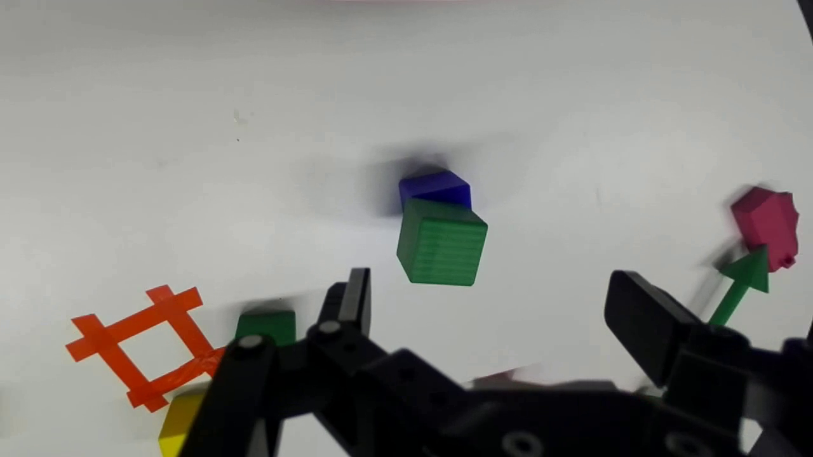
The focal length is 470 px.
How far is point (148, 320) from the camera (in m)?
0.39
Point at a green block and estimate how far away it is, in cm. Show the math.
Location: (441, 240)
Edges: (434, 283), (448, 204)
Span in pixels = √((448 - 434)² + (283 - 204)²) = 80 px
Real span ≈ 5.8 cm
Depth = focal length · real span / span in pixels = 470 · 5.8 / 80 = 34.1 cm
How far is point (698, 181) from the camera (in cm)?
46.5
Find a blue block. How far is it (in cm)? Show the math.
Location: (441, 188)
Edges: (399, 190), (470, 190)
Span in pixels = 470 - 399 = 71 px
Real span ≈ 5.8 cm
Depth = focal length · real span / span in pixels = 470 · 5.8 / 71 = 38.4 cm
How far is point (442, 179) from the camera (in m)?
0.38
